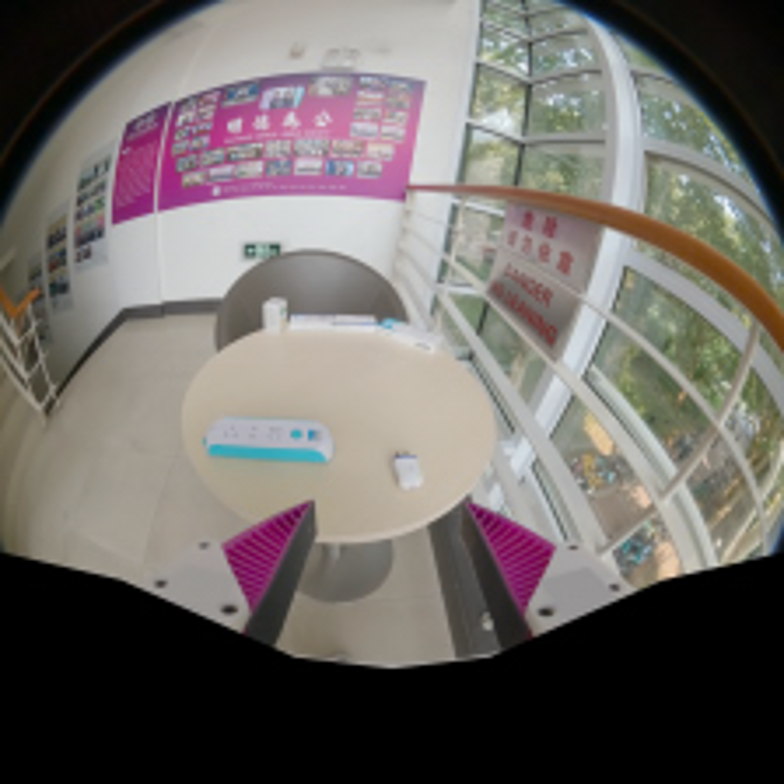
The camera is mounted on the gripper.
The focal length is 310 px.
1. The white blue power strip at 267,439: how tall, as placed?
3 cm
